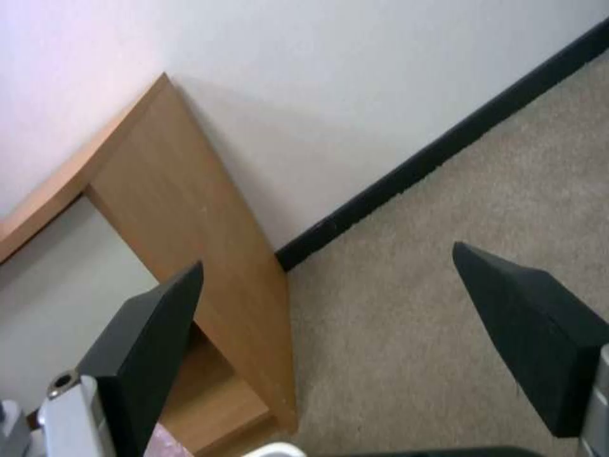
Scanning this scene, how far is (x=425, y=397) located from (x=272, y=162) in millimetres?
450

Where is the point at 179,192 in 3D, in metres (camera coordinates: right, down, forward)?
(-0.191, -0.043, 0.469)

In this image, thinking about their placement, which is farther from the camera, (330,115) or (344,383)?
(330,115)

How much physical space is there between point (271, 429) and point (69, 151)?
1.889 ft

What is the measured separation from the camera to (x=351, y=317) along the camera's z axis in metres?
0.63

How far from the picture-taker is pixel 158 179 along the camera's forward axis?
431 millimetres

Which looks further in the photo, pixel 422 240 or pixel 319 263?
pixel 319 263

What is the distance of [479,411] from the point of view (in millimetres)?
433

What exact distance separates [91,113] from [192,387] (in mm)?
455

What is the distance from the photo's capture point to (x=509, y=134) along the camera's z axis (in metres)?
0.65

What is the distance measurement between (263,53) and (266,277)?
1.123ft

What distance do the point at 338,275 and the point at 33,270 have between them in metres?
0.53

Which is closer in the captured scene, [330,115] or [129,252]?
[129,252]

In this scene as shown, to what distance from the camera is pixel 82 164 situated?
326mm

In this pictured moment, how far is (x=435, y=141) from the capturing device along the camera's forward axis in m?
0.69

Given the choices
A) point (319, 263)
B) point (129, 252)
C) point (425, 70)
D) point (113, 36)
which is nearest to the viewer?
point (129, 252)

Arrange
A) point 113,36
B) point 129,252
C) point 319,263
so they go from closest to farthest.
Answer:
point 129,252 → point 113,36 → point 319,263

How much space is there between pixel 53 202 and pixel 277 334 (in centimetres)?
41.3

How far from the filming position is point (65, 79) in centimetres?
56.7

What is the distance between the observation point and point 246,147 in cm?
66.0

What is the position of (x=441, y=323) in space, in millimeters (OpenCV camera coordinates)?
(233, 121, 528)

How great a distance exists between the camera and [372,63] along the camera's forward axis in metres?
0.61

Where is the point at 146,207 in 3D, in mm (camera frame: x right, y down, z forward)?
(-200, -21, 388)
